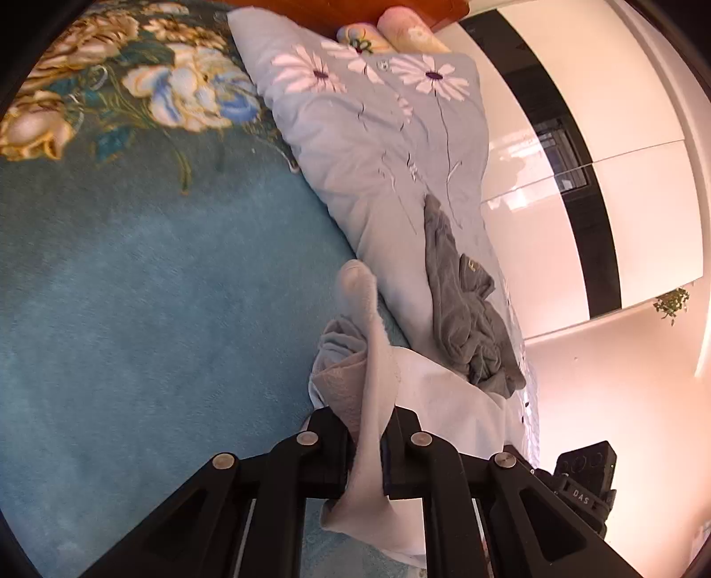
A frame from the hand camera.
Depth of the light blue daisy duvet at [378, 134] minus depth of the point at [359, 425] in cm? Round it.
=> 29 centimetres
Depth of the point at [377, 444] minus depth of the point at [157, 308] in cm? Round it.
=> -7 centimetres
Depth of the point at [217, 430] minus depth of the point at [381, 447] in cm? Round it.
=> 8 centimetres
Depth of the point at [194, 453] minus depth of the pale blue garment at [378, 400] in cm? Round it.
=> 5 centimetres
